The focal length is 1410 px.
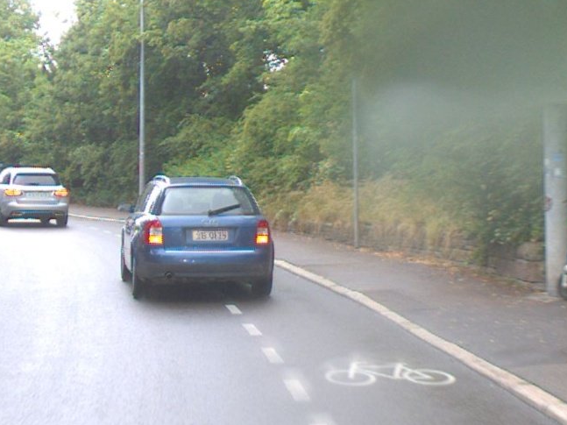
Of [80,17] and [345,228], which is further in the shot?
[80,17]

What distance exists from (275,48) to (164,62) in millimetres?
6297

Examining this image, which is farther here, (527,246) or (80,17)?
(80,17)

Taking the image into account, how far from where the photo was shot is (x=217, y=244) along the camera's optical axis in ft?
53.6

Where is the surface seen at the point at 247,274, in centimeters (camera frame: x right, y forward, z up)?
(-41, 1640, -69)

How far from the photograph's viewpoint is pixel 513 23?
17.5m

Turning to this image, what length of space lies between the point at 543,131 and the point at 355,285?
10.8 ft

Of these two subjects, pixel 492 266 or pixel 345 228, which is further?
pixel 345 228

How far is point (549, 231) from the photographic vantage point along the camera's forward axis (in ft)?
55.7

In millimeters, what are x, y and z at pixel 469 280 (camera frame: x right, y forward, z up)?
(2396, 18225, -838)

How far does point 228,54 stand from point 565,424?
38094 millimetres

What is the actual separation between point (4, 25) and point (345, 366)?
2339 inches

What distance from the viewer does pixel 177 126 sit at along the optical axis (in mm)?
47430

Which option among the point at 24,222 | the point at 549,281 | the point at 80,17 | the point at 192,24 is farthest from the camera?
the point at 80,17

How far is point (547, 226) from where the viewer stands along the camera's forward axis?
1723 centimetres

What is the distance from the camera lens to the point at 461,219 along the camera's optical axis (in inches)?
824

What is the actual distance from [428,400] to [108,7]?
4642cm

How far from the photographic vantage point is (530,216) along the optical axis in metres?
18.1

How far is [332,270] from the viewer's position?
2035 cm

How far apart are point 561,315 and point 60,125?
45.9 m

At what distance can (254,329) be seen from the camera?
14.1 m

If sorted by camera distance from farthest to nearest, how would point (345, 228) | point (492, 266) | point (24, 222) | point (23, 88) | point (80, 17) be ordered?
point (23, 88) → point (80, 17) → point (24, 222) → point (345, 228) → point (492, 266)

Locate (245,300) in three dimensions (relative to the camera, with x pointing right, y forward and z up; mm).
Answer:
(-445, 16989, -994)
